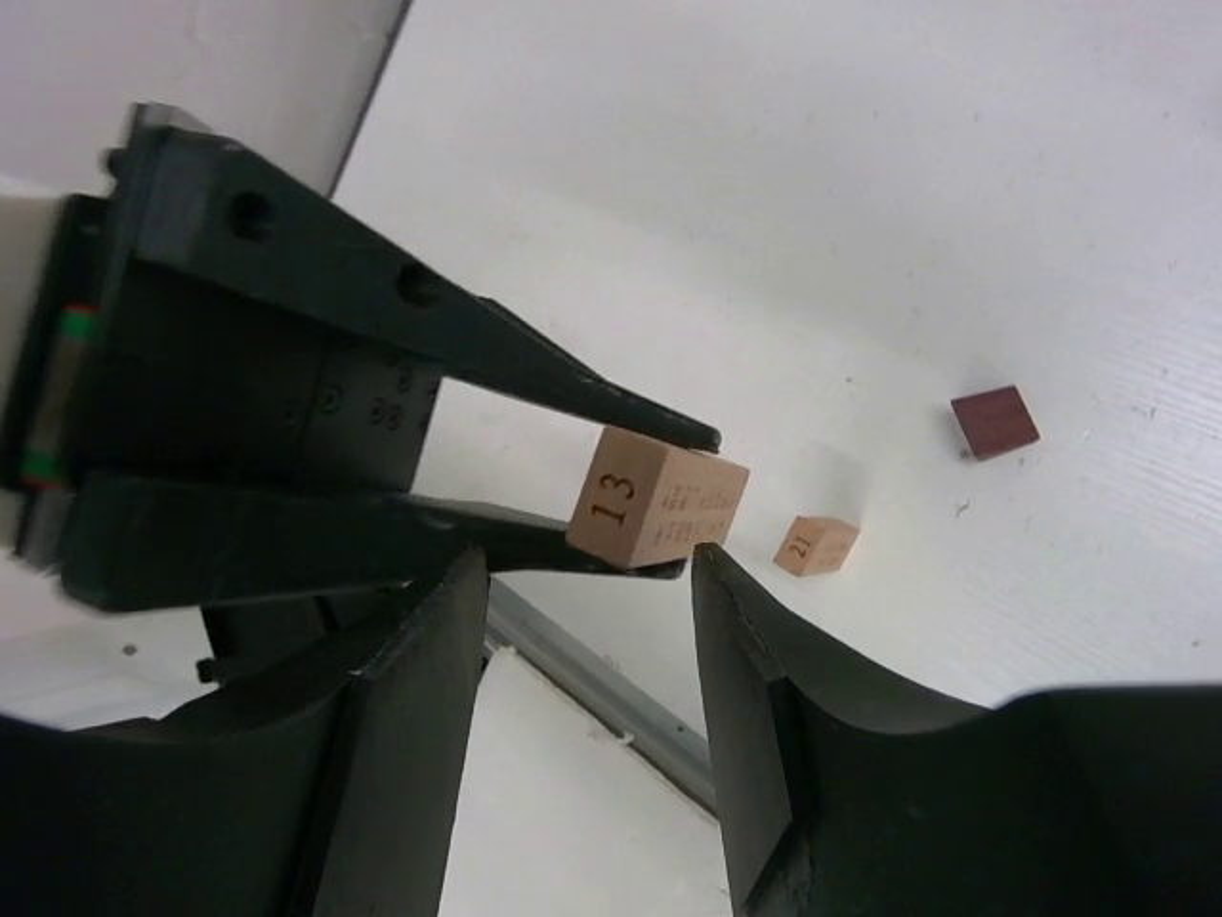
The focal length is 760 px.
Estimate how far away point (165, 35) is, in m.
0.545
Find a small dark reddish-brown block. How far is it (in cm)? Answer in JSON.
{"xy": [995, 419], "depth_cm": 35.6}
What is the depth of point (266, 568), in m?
0.134
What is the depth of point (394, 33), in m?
0.671
